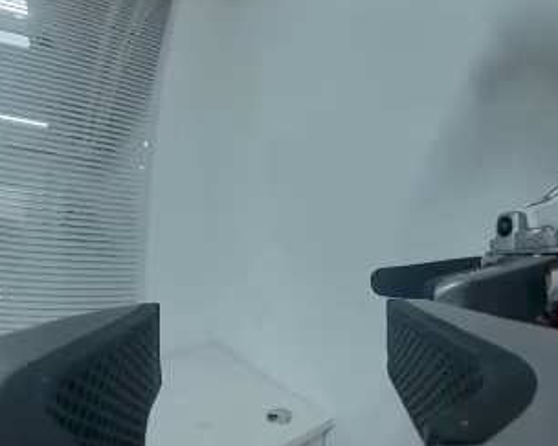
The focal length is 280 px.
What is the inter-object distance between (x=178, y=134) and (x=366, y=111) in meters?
0.76

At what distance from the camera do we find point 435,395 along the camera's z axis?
0.07 m

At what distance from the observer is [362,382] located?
0.62 meters

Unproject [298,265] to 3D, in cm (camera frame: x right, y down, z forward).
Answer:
(5.3, 11.8, 77.2)

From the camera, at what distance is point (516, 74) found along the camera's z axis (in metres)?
0.35

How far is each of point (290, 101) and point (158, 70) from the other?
0.62 m

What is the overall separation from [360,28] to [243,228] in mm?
728

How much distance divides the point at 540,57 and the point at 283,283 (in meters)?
0.81

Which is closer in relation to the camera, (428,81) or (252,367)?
(428,81)

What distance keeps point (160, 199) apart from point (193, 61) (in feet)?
2.05

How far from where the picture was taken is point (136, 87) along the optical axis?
0.95 meters

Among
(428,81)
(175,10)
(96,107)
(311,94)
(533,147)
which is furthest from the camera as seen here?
(175,10)

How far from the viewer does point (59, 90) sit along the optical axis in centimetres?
77.2

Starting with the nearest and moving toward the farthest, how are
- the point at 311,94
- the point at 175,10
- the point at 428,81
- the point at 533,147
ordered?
the point at 533,147
the point at 428,81
the point at 311,94
the point at 175,10

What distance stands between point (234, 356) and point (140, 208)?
64.7 cm

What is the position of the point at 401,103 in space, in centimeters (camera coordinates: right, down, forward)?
(27.0, -25.6, 53.6)

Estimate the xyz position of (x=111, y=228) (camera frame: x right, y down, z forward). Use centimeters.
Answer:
(-60.1, 3.6, 92.5)

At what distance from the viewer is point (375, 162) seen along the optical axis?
23.31 inches

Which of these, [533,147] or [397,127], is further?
[397,127]

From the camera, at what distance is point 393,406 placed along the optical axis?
1.810 feet

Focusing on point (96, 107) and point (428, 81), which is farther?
point (96, 107)

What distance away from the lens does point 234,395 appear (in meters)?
0.76

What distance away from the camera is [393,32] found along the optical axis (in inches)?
20.83
